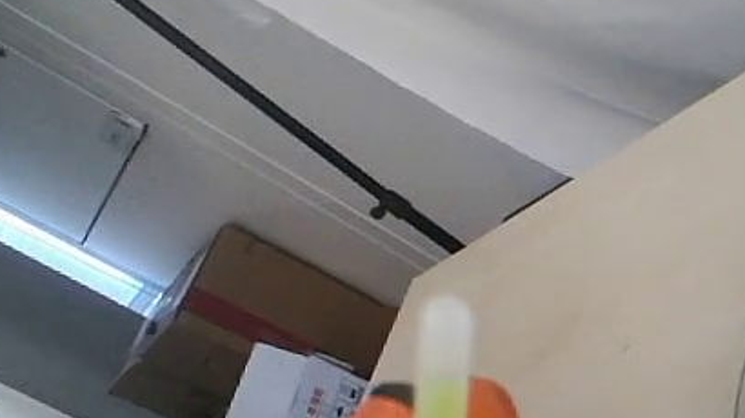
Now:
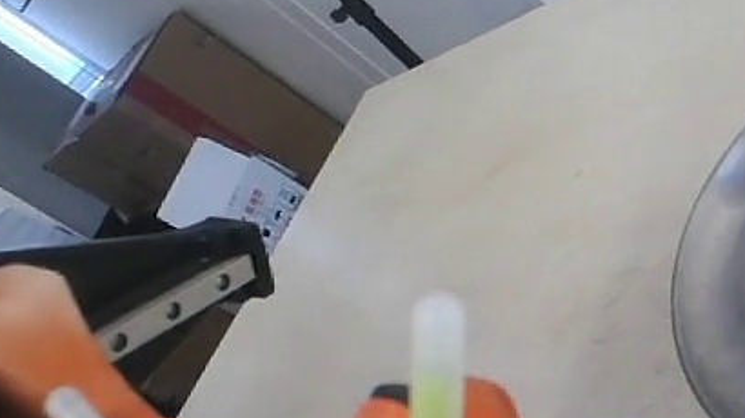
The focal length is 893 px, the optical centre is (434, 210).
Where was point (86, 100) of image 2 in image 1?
[147, 320]
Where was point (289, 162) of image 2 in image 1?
[347, 357]
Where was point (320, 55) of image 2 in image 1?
[365, 247]
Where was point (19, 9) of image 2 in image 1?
[79, 242]
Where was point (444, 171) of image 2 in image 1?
[495, 356]
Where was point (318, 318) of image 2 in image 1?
out of view
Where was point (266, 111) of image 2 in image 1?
[319, 308]
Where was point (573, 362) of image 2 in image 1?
out of view
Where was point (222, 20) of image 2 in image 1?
[269, 227]
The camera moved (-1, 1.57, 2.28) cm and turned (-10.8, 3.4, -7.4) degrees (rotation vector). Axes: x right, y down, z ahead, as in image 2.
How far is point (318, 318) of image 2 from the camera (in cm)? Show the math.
In image 1: out of view, so can't triangulate
Depth by eye ≈ 80.9 cm
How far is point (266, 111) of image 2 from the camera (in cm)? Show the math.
In image 1: (319, 308)
Lens distortion: small
Corrected for the turn = (319, 308) rotated by (10.8, -3.4, 7.4) degrees = (264, 120)
Parallax in y = 120 - 111 = 9 px, too small to triangulate
Depth by eye ≈ 200.1 cm
